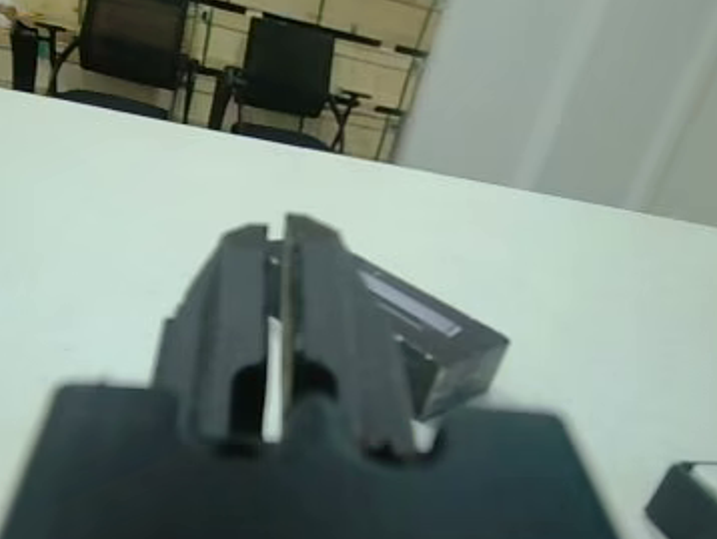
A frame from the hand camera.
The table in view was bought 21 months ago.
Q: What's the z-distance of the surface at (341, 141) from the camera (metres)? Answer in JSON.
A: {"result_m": 2.88}
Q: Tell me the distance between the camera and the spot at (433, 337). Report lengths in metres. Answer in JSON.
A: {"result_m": 0.24}
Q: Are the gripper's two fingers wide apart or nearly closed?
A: Nearly closed
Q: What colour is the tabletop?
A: White
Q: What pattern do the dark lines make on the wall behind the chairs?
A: A grid
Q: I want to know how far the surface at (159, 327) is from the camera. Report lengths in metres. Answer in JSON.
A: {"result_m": 0.23}
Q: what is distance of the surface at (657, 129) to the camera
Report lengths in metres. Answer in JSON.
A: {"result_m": 2.87}
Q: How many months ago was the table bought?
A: The table was bought 21 months ago.
